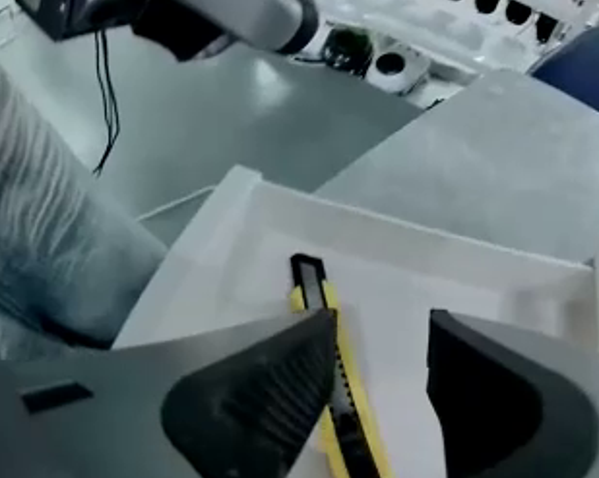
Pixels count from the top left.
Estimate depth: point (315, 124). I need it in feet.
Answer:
4.5 feet
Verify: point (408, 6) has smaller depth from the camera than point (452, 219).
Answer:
No
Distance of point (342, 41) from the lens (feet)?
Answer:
5.1 feet
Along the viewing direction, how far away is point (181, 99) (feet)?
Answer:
5.0 feet
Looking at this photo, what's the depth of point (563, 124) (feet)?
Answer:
0.9 feet
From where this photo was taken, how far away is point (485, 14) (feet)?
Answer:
3.8 feet
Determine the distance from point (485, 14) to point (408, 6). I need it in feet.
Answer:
1.6 feet
